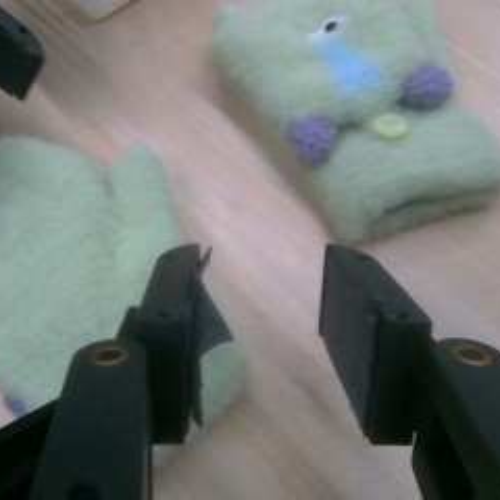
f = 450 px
If the purple bobble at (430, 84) were pushed straight away from the plush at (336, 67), which way would it move from the camera's view, left or right?

right

In a mirror-image copy of this photo, is the plush to the right or left of the purple bobble?

right

